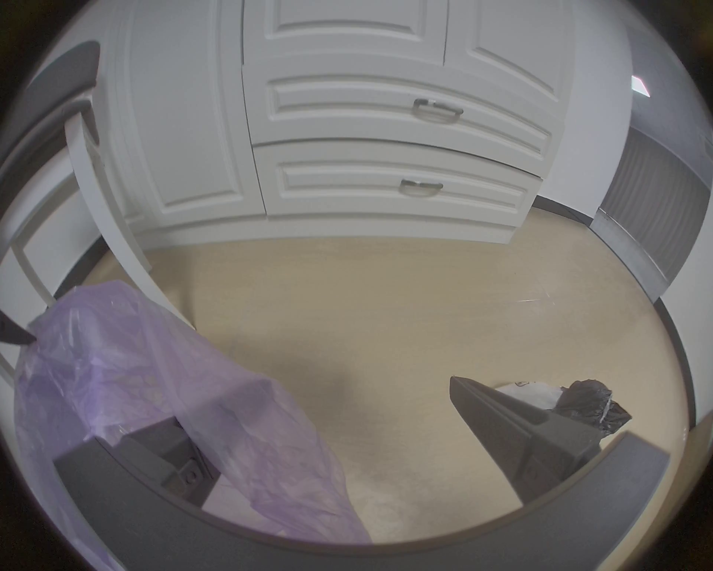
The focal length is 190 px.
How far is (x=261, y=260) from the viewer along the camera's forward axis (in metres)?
0.470

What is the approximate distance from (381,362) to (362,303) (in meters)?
0.127

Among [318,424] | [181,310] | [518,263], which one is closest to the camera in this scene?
[318,424]

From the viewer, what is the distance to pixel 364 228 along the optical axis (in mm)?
533

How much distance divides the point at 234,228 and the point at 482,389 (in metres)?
0.632

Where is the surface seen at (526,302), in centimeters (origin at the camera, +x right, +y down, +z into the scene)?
(44.4, 4.4, 40.1)

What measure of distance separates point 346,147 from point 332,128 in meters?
0.052

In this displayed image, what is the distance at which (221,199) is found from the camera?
1.382 ft

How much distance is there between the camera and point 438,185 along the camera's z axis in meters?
0.427

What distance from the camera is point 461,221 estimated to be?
51.8 centimetres

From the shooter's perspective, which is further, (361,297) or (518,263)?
(518,263)

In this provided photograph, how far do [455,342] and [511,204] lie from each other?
469 millimetres

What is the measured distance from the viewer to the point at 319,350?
316 mm

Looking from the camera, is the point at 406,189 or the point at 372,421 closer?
the point at 372,421

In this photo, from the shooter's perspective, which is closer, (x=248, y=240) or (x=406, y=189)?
(x=406, y=189)

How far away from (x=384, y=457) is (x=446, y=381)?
0.504 ft

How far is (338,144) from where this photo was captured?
1.177ft

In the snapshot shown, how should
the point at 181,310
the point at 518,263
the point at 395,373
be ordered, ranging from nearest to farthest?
1. the point at 395,373
2. the point at 181,310
3. the point at 518,263

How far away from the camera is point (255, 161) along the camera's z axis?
365mm

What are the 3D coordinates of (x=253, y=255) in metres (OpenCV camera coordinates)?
(-0.279, -0.083, 0.485)

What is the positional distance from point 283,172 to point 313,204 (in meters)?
0.109

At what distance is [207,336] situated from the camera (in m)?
0.312

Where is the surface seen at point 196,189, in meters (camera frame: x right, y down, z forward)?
(-0.424, -0.256, 0.386)
